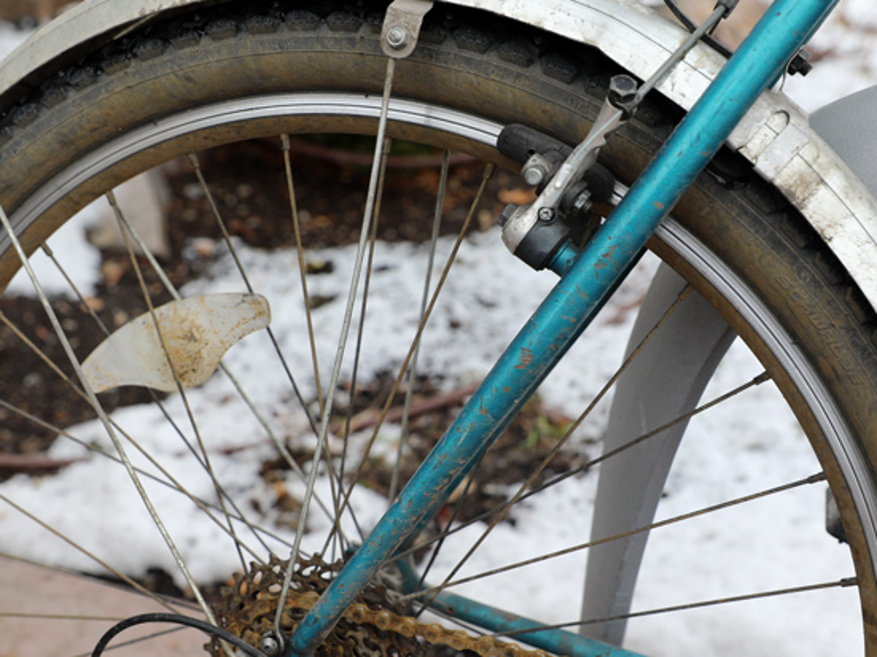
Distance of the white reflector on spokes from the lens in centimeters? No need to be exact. about 77 cm
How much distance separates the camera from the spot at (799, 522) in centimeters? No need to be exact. about 136 cm
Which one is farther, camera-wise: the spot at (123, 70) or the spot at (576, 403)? the spot at (576, 403)
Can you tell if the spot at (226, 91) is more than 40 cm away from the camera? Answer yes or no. yes
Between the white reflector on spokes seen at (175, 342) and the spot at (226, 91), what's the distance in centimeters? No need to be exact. about 16 cm
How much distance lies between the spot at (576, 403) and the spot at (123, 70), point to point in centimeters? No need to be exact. about 95 cm
